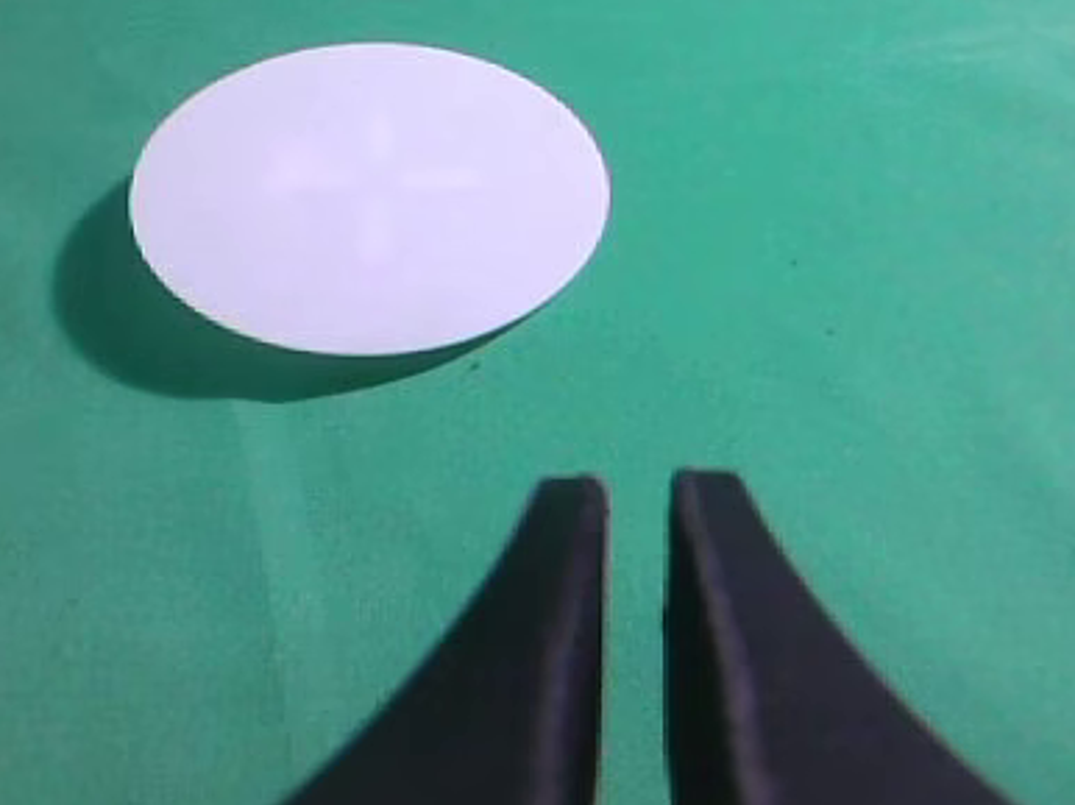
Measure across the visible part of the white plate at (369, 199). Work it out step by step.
Real size ≈ 12.0 cm
Edge pixels: (129, 199), (611, 199)
Apparent size = 611 − 129 = 482 px
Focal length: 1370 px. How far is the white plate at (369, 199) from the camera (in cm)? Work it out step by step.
Distance from the camera = focal length × real size / apparent size = 1370 × 12.0 / 482 = 34.1 cm
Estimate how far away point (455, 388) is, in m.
0.305
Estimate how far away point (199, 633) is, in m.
0.260
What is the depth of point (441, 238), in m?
0.338
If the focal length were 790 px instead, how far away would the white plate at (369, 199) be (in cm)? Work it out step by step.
Distance from the camera = focal length × real size / apparent size = 790 × 12.0 / 482 = 19.7 cm
